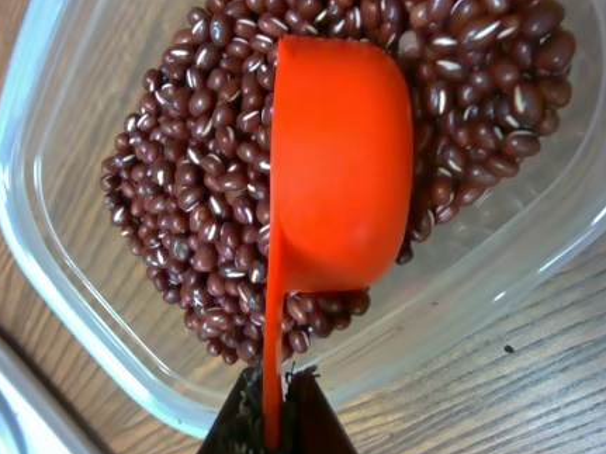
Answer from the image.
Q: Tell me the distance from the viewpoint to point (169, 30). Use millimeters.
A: 175 mm
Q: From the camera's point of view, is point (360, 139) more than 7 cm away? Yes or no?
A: yes
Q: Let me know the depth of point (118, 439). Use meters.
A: 0.286 m
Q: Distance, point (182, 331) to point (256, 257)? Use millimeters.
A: 117 mm
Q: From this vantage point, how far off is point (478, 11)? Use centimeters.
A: 9.6 cm
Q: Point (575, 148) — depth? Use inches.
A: 5.3 in
